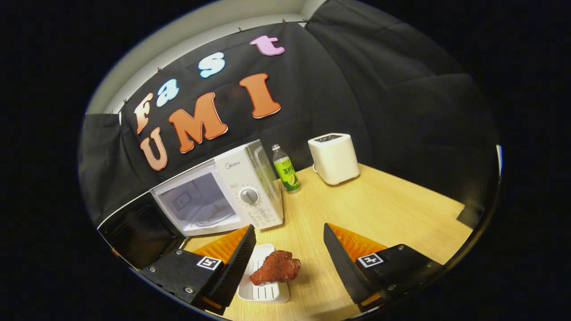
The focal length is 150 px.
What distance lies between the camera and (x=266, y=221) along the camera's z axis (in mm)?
334

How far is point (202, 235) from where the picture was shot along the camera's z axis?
1.266ft

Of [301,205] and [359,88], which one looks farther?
[359,88]

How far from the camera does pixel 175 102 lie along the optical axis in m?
0.613

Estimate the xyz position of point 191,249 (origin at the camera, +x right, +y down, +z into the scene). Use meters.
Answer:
(-0.320, 0.327, 0.311)

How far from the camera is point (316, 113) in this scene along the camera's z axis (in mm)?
712

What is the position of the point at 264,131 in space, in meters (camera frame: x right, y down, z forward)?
(-0.116, -0.188, 0.711)

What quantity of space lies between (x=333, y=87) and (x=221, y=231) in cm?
93.7

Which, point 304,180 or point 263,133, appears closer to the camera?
point 304,180

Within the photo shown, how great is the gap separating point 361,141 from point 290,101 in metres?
0.486

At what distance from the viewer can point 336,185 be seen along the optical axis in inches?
17.99

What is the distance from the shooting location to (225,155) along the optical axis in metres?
0.282

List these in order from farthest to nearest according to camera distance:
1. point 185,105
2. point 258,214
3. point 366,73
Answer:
point 185,105
point 366,73
point 258,214

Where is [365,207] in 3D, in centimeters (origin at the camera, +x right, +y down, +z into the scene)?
(18.9, 12.0, 29.1)

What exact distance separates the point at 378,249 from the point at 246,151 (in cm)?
28.3

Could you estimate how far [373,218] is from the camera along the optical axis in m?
0.246

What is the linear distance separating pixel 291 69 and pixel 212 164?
733 mm

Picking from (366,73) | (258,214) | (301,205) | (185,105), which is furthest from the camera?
(185,105)

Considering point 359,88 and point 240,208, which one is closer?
point 240,208

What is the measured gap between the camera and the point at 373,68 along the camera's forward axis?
47.8 centimetres

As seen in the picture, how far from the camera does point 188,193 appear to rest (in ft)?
1.591

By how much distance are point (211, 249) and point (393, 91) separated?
84.2 cm

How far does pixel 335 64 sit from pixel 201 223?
1148mm
